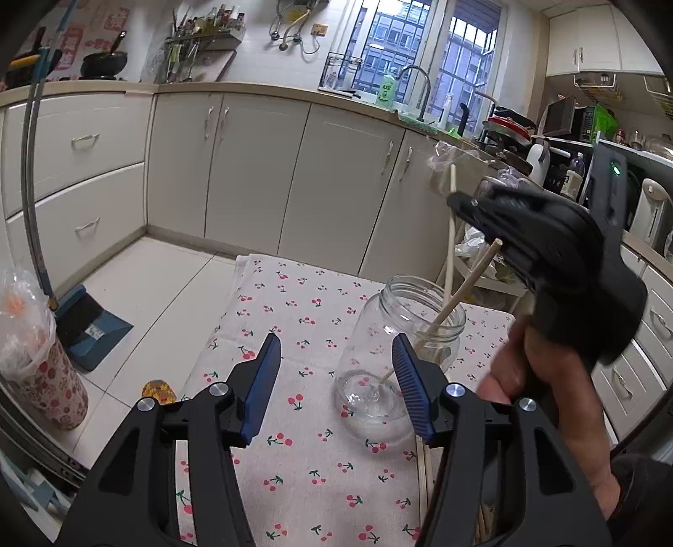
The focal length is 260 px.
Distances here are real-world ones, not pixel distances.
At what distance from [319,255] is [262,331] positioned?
0.894 meters

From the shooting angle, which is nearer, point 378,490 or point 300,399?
point 378,490

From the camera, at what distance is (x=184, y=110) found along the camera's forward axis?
814 millimetres

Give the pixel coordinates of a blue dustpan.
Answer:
[91, 328]

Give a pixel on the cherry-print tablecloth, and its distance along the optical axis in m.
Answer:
(295, 463), 0.154 m

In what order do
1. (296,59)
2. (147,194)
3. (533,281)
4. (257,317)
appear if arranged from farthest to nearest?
(296,59), (147,194), (257,317), (533,281)

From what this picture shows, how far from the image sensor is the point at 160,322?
2.381ft

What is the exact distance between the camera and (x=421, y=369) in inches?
3.59

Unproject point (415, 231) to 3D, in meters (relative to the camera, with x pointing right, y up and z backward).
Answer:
(0.338, 0.180, -1.041)

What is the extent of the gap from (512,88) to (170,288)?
2.213 meters

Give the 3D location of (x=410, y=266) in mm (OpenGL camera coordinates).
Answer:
(338, 36, -1125)

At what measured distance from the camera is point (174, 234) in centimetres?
111.7

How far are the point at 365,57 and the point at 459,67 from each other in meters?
0.645

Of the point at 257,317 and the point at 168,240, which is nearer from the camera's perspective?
the point at 257,317

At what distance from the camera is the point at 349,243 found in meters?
1.112

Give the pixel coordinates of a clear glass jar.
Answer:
(372,357)

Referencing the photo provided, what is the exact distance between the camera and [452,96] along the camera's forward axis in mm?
1229

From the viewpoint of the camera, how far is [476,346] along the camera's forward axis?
342mm

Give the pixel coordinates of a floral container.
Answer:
(46, 379)

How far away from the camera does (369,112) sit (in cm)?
83.5

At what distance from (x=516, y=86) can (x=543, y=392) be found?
6.363 feet
